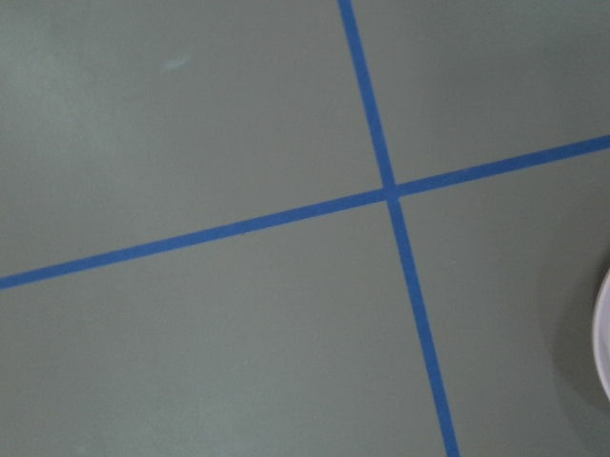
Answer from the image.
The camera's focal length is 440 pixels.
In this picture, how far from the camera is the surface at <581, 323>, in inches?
Roughly 13 inches
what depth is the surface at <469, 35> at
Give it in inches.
Roughly 13 inches
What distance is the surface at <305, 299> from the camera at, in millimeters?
Roughly 359 millimeters
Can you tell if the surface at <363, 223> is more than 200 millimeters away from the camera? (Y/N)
Y
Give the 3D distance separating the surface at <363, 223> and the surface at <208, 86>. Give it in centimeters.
Roughly 17 centimeters
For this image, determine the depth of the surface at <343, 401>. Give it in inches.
Roughly 14 inches
